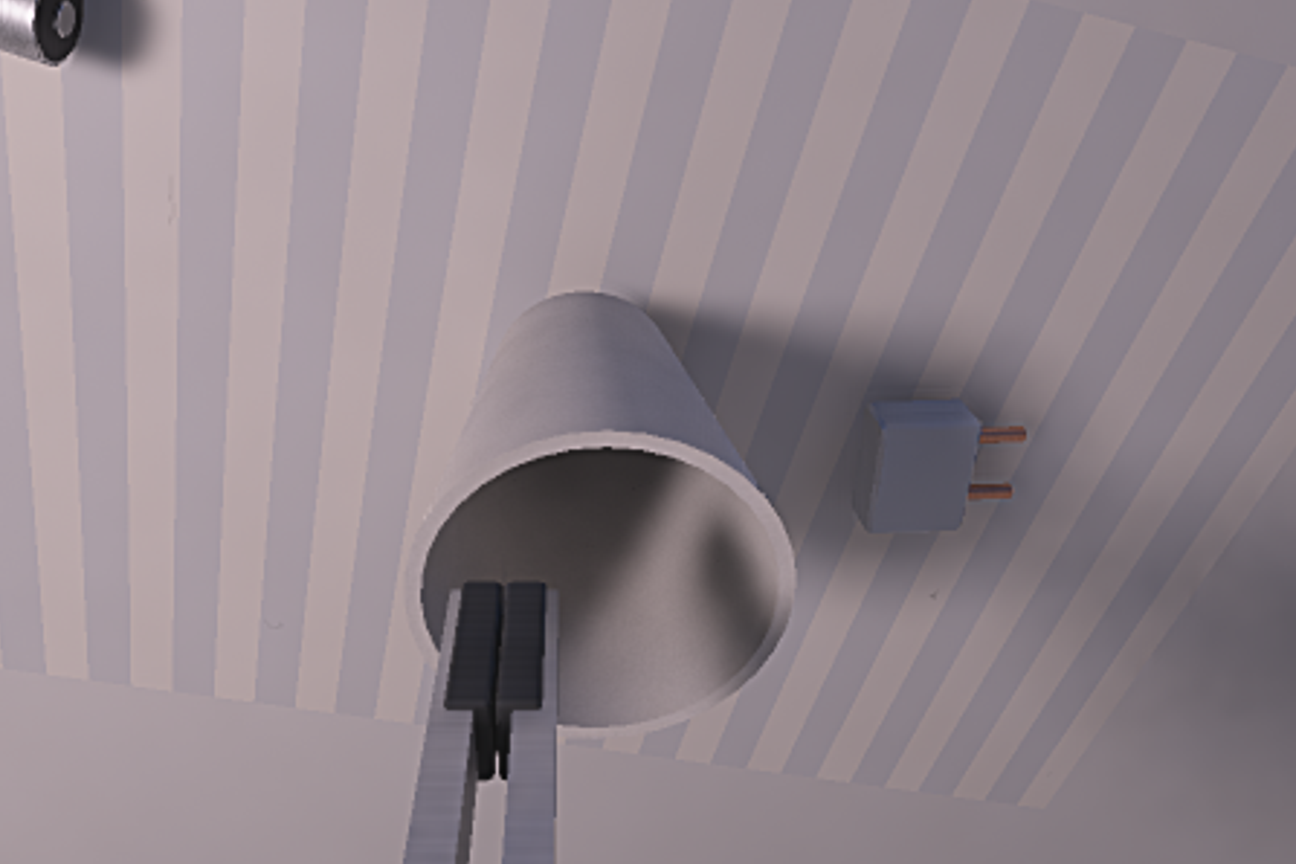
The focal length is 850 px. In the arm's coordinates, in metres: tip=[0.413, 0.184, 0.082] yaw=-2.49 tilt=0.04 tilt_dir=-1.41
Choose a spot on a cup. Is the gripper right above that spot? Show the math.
Cup: pixel (607, 520)
Where the gripper would land: (523, 364)
Gap right in the picture ≈ 0.021 m
Gap up in the picture ≈ -0.030 m
Picture right, in the arm's axes = (cos(yaw), sin(yaw)) = (cos(-2.49), sin(-2.49)) = (-0.795, -0.606)
Picture up, in the arm's axes = (-sin(yaw), cos(yaw)) = (0.606, -0.795)
Move = gap right × picture right + gap up × picture up = 0.021 × (-0.795, -0.606) + (-0.030) × (0.606, -0.795) = (-0.035, 0.011) m
New position = tip + move = (0.413, 0.184) + (-0.035, 0.011) = (0.378, 0.195) m
Distance to move = √((-0.035)² + 0.011²) = 0.037 m
Lined up (within 0.02 m)? 0.037 ≥ 0.02, so no
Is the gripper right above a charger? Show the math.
Charger: pixel (923, 465)
Where the gripper would land: (523, 364)
Gap right in the picture ≈ 0.109 m
Gap up in the picture ≈ -0.025 m
Picture right, in the arm's axes = (cos(yaw), sin(yaw)) = (cos(-2.49), sin(-2.49)) = (-0.795, -0.606)
Picture up, in the arm's axes = (-sin(yaw), cos(yaw)) = (0.606, -0.795)
Move = gap right × picture right + gap up × picture up = 0.109 × (-0.795, -0.606) + (-0.025) × (0.606, -0.795) = (-0.102, -0.046) m
New position = tip + move = (0.413, 0.184) + (-0.102, -0.046) = (0.311, 0.138) m
Distance to move = √((-0.102)² + (-0.046)²) = 0.112 m
Lined up (within 0.02 m)? 0.112 ≥ 0.02, so no
